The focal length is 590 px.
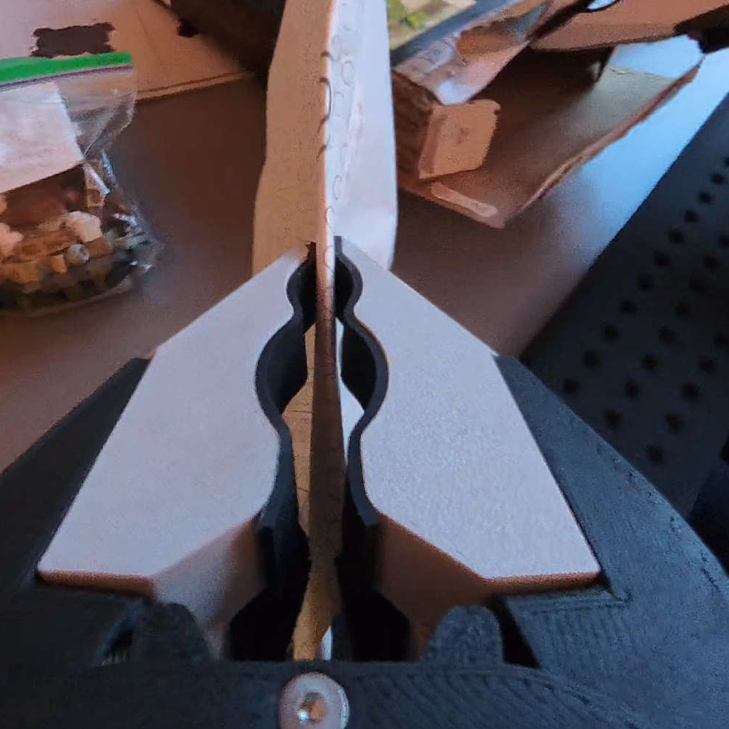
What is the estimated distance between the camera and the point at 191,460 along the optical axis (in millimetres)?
79

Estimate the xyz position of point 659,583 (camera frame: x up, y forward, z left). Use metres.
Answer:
(-0.023, 0.068, -0.031)

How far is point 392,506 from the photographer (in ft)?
0.244

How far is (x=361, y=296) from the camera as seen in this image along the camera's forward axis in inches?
4.35

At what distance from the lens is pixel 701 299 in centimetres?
33.4

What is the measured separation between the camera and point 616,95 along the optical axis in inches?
12.47

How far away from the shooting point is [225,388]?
0.090 metres

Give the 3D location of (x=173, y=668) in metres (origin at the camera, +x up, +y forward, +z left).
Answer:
(-0.027, 0.056, 0.017)

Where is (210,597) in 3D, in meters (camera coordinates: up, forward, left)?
(-0.027, 0.072, 0.018)

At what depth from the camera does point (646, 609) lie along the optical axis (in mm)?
66

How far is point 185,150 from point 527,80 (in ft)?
0.657

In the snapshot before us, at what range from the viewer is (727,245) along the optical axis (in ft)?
1.170

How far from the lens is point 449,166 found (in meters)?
0.292
